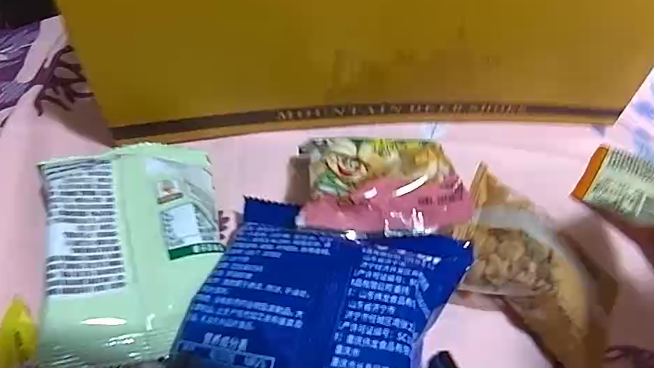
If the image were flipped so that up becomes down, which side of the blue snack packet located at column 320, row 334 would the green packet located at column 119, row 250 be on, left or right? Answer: left
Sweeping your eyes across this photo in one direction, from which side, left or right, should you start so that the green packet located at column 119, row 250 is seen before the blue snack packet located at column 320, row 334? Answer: left
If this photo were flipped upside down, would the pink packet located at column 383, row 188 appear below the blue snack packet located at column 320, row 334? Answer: yes
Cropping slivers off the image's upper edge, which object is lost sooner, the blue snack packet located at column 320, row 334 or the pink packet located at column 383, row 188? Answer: the pink packet
